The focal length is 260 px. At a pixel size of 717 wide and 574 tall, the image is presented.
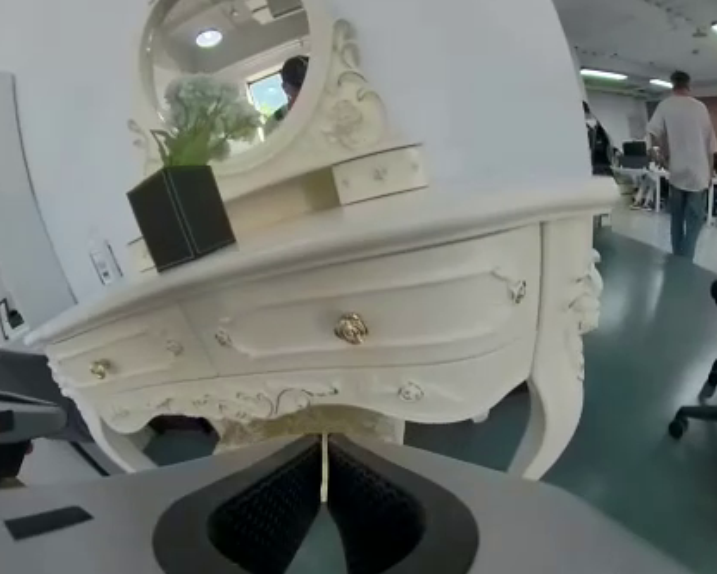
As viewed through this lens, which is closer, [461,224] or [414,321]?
[461,224]

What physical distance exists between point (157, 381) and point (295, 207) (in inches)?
17.17

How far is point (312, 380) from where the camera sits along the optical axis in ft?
0.93

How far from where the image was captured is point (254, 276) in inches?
9.38

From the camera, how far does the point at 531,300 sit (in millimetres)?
237

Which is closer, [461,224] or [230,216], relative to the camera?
[461,224]

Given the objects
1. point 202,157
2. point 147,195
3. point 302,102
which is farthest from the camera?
point 302,102

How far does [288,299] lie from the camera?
247 mm

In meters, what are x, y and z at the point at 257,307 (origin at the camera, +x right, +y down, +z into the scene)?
(-0.104, 0.021, 0.256)

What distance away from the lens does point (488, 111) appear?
530 mm

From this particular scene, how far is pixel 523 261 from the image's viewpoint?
0.723ft

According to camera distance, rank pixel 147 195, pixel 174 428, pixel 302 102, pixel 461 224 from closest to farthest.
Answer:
pixel 461 224
pixel 147 195
pixel 302 102
pixel 174 428

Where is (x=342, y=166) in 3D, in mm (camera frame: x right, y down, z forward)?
(-28, -224, 463)

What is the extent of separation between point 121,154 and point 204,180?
58.4 centimetres

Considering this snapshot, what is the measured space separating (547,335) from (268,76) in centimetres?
74.8

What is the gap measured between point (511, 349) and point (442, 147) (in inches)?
19.19

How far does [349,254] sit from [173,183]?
0.761 ft

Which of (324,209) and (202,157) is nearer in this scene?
(202,157)

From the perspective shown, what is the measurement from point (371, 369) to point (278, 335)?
106mm

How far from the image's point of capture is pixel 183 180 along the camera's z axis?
10.64 inches

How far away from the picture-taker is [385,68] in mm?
492

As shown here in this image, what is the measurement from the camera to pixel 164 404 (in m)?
0.32

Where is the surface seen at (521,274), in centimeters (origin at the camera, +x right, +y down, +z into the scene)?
(15.1, -1.3, 22.4)
